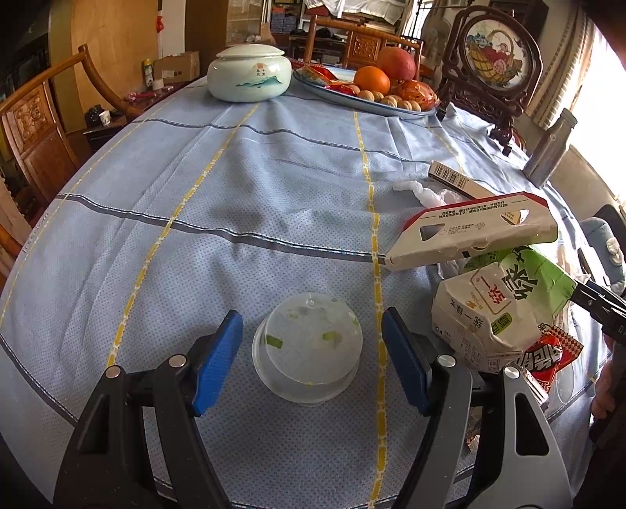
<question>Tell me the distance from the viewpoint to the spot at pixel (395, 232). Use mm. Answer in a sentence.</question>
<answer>The spot at pixel (395, 232) sits 184 millimeters from the camera.</answer>
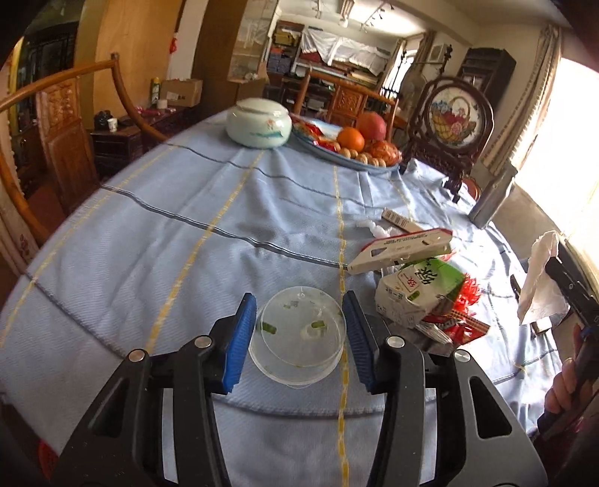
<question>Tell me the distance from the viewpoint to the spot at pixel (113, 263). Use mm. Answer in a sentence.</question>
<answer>The spot at pixel (113, 263) sits 168 millimeters from the camera.</answer>
